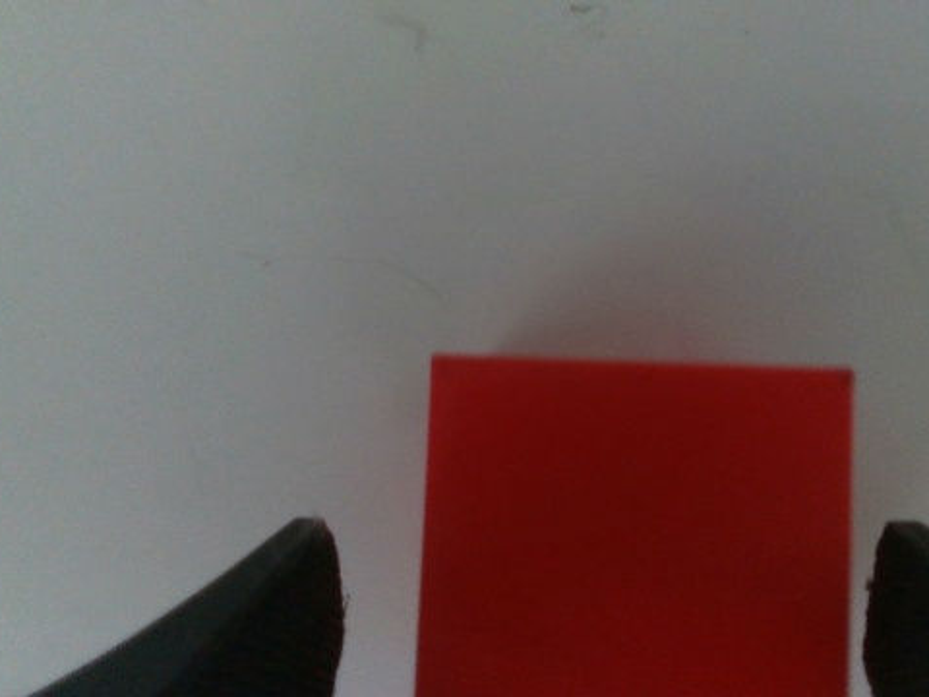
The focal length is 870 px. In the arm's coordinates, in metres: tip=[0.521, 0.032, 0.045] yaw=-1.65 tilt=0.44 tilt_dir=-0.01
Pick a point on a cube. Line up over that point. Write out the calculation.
Cube: at (639, 523)
Spot straight below the gripper: (608, 580)
Gap right in the picture ~ 0.003 m
Gap up in the picture ~ 0.009 m
Picture right, in the arm's axes = (cos(yaw), sin(yaw)) = (cos(-1.65), sin(-1.65)) = (-0.079, -0.997)
Picture up, in the arm's axes = (-sin(yaw), cos(yaw)) = (0.997, -0.079)
Move = gap right * picture right + gap up * picture up = 0.003 * (-0.079, -0.997) + 0.009 * (0.997, -0.079) = (0.009, -0.004) m
Goal = tip + move = (0.521, 0.032) + (0.009, -0.004) = (0.530, 0.028) m
Distance to move = sqrt(0.009**2 + (-0.004)**2) = 0.010 m
Already lined up (within 0.02 m)? 0.010 < 0.02, so yes
